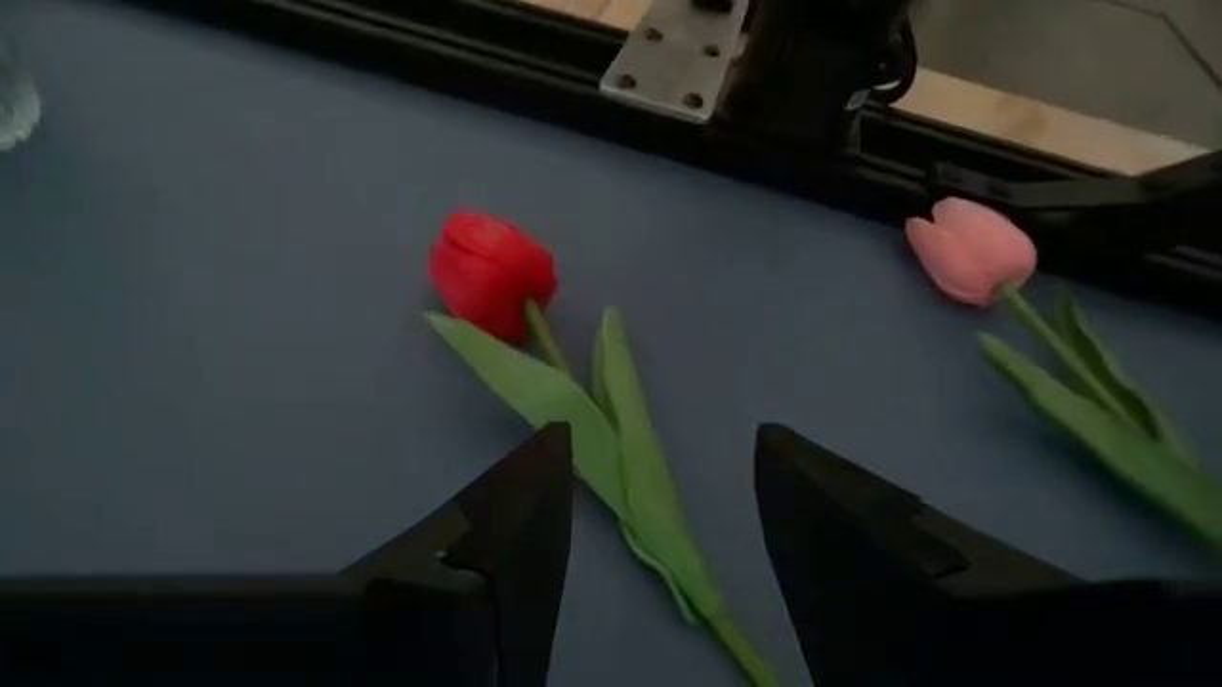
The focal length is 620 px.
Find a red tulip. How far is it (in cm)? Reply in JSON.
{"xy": [493, 270], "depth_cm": 17.9}
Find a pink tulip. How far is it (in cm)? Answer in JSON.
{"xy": [972, 250], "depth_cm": 22.9}
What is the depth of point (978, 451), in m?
0.197
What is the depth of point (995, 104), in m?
0.372
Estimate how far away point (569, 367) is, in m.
0.194
